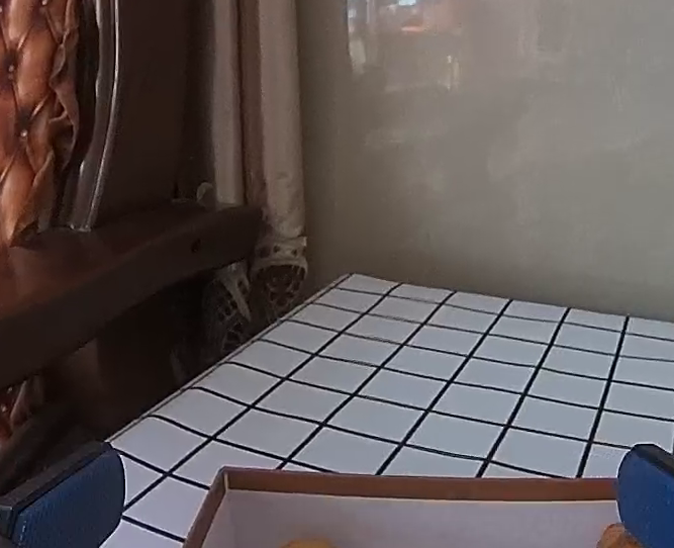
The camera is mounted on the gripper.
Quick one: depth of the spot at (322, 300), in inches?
About 23.7 inches from the camera.
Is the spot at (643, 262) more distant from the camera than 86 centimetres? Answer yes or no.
No
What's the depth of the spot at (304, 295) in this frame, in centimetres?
Approximately 72.8 centimetres.
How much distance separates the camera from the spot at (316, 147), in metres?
Looks like 0.685 metres.
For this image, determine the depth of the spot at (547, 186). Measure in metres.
Estimated at 0.599 metres.
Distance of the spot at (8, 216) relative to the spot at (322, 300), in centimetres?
My estimate is 25.7 centimetres.
